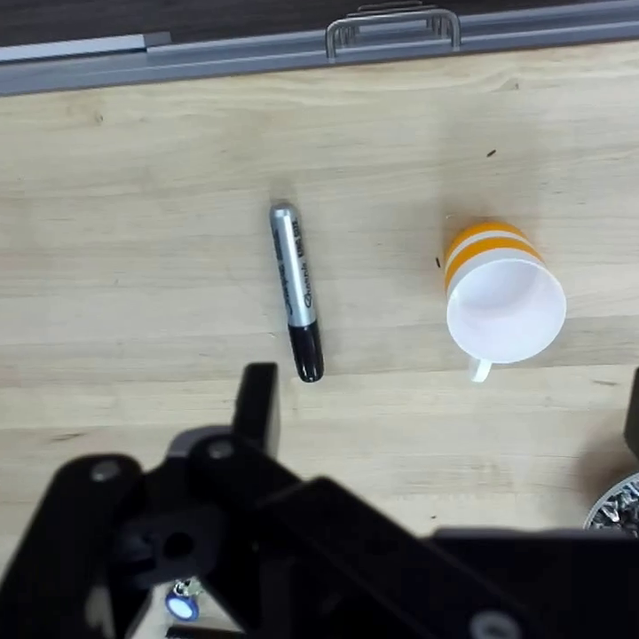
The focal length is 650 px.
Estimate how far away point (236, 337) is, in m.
0.525
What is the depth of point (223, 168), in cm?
46.4
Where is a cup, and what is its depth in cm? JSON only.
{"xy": [501, 285], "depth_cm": 40.2}
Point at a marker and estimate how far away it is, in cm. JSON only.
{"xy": [284, 214], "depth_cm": 45.7}
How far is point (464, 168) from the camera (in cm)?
45.1
